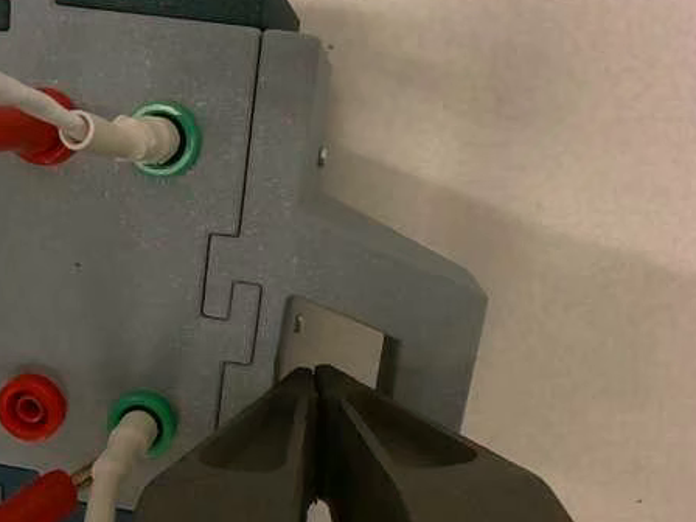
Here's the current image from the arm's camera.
the surface at (435, 191) camera depth ... 16.1 cm
extra camera distance the surface at (687, 177) compared to the surface at (224, 165) ... 4.8 cm
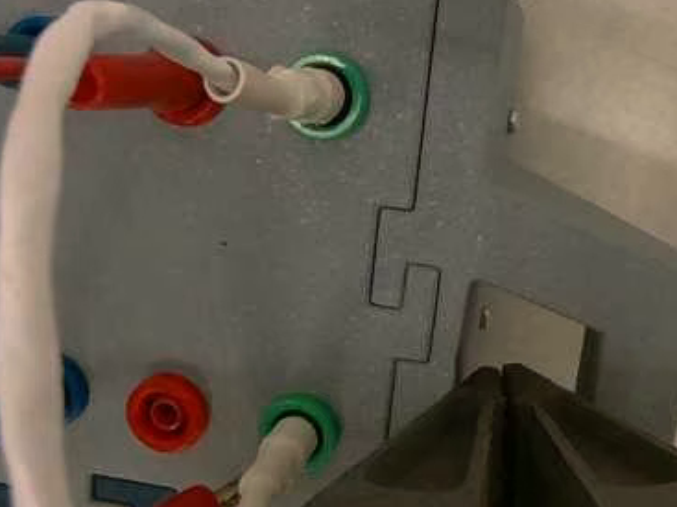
the surface at (176, 150) camera depth ... 12.4 cm
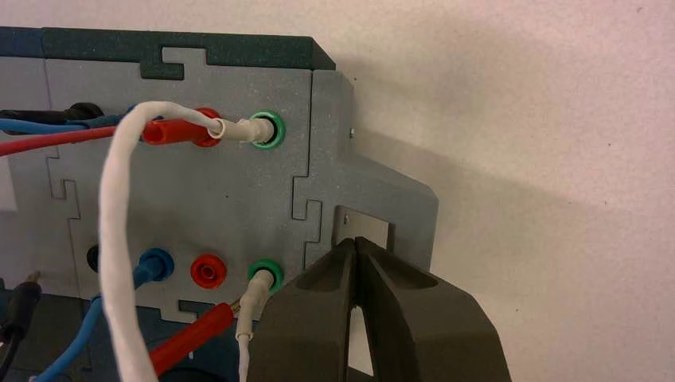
the surface at (465, 208) camera depth ... 15.8 cm
